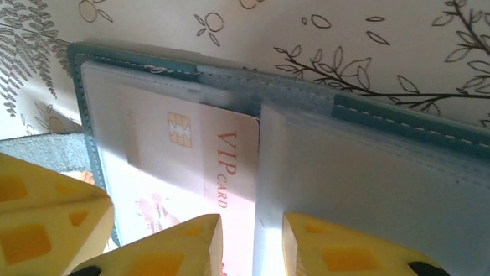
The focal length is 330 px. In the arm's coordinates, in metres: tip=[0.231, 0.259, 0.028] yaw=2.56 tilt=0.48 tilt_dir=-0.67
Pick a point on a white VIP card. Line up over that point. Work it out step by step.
White VIP card: pixel (191, 151)
Where the gripper would land: (264, 209)
Offset right in the image ≈ -0.026 m
Offset up in the image ≈ 0.013 m
Image right, in the arm's axes = (cos(yaw), sin(yaw)) = (cos(2.56), sin(2.56)) = (-0.836, 0.549)
Image up, in the arm's axes = (-sin(yaw), cos(yaw)) = (-0.549, -0.836)
Move = offset right × image right + offset up × image up = -0.026 × (-0.836, 0.549) + 0.013 × (-0.549, -0.836) = (0.015, -0.025) m
Target = tip + move = (0.231, 0.259) + (0.015, -0.025) = (0.246, 0.234) m
Length of the move = √(0.015² + (-0.025)²) = 0.029 m
Lined up to begin with (within 0.02 m)? 0.029 ≥ 0.02, so no
